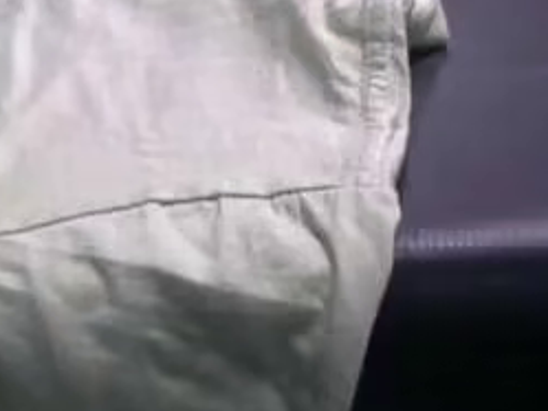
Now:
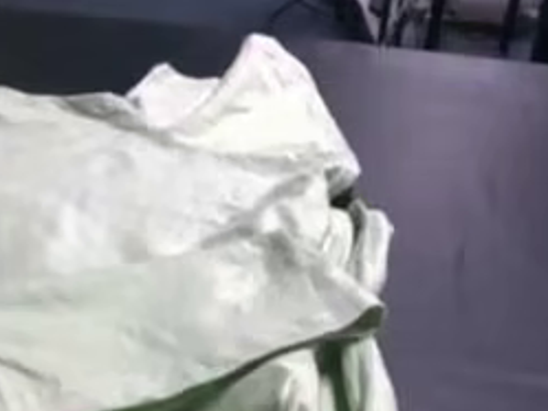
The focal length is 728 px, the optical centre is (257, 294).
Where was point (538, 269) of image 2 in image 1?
out of view
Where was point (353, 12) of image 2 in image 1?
out of view
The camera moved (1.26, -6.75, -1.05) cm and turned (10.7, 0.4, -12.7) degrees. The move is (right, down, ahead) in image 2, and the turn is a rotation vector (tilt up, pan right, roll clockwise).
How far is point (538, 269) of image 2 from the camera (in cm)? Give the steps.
Same point in image 1: out of view, so can't triangulate
Estimated depth ~ 39.2 cm
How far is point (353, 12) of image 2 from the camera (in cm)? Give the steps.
Same point in image 1: out of view, so can't triangulate
Estimated depth ~ 345.9 cm
